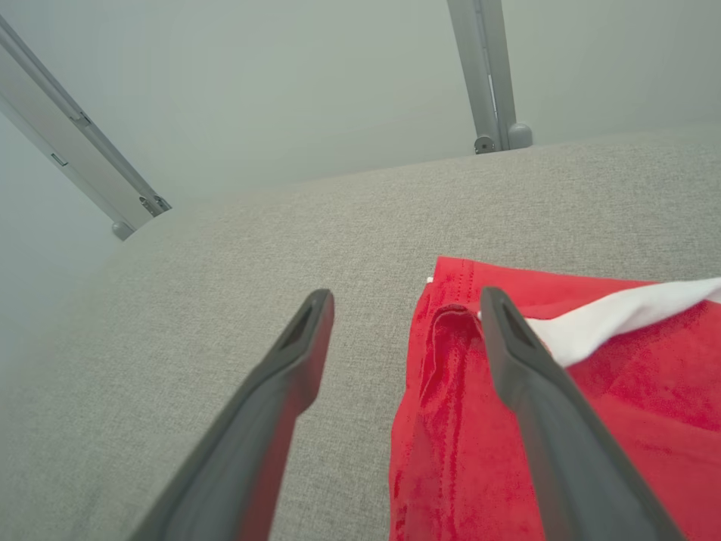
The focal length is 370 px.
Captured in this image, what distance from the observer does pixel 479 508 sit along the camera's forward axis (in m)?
0.130

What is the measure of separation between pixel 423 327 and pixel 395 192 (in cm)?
23.4

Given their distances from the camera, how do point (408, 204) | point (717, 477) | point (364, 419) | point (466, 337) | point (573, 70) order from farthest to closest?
point (573, 70) > point (408, 204) > point (364, 419) > point (466, 337) > point (717, 477)

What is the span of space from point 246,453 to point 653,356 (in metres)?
0.155

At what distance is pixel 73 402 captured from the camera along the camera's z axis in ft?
1.197

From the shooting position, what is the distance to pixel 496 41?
55.7 centimetres

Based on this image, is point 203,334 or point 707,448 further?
point 203,334

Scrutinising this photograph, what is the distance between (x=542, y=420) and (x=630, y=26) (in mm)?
647

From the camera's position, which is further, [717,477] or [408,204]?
[408,204]

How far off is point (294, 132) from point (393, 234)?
58.7 centimetres

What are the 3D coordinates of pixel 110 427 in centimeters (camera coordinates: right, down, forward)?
(-20.4, 12.8, 31.9)

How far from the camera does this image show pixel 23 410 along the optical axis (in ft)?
1.303

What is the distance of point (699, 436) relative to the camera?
0.384 feet

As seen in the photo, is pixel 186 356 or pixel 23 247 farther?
pixel 23 247

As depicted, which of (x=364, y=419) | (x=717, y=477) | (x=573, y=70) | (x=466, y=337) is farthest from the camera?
(x=573, y=70)

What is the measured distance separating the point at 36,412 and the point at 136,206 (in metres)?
0.971

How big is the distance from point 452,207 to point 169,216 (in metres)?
0.482

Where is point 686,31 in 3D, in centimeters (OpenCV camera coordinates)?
(44.2, -32.6, 45.2)

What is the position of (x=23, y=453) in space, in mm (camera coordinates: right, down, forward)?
(-305, 166, 351)

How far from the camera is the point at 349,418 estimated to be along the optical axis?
22.6 centimetres

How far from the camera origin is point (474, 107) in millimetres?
642

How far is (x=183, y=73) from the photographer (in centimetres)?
81.9

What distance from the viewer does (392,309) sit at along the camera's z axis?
26.8 centimetres
